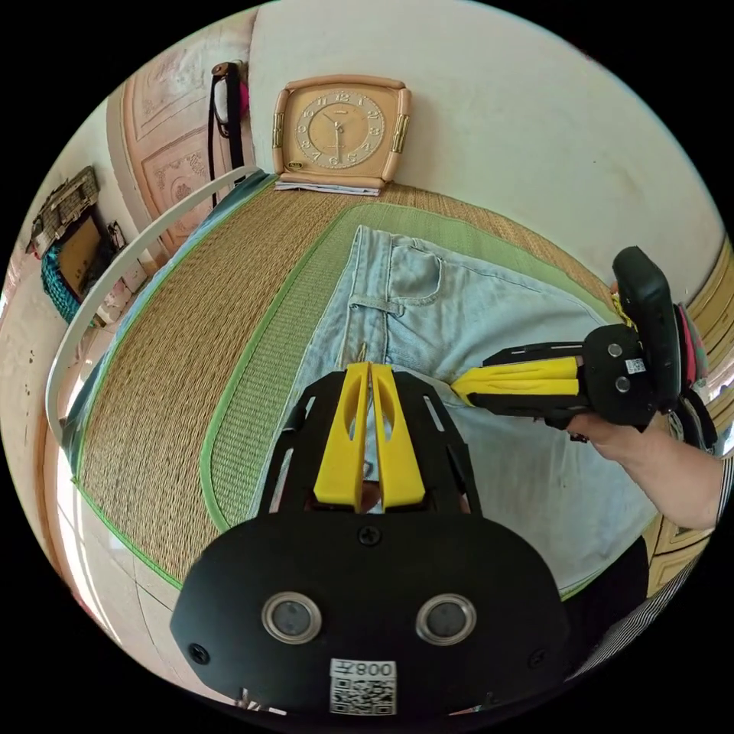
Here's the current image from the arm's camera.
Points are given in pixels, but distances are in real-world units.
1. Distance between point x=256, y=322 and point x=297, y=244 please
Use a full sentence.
Point x=256, y=322 and point x=297, y=244 sit about 19.4 centimeters from each other.
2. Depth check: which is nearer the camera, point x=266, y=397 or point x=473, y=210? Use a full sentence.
Of the two, point x=266, y=397 and point x=473, y=210, the one nearest the camera is point x=266, y=397.
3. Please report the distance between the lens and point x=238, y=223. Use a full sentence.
As far as I can tell, point x=238, y=223 is 38.3 centimeters from the camera.
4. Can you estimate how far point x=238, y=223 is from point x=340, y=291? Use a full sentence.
The actual distance between point x=340, y=291 and point x=238, y=223 is close to 36.7 centimeters.
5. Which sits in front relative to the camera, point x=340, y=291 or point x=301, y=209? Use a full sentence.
In the depth comparison of point x=340, y=291 and point x=301, y=209, the closer one is point x=340, y=291.
